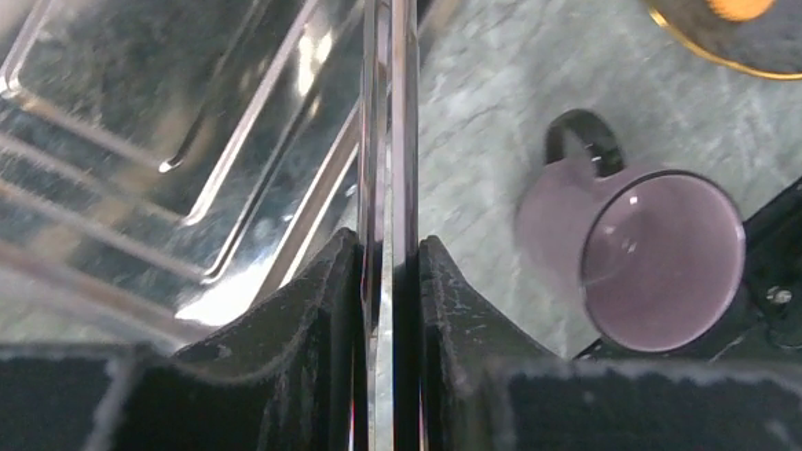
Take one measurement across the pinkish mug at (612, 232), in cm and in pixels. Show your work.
True size ≈ 11.3 cm
Edges: (532, 187), (730, 300)
Size in the image = √((730 - 532)² + (300 - 187)²) = 228 px
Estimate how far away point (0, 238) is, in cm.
28.9
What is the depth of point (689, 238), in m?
0.312
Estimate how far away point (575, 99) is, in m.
0.347
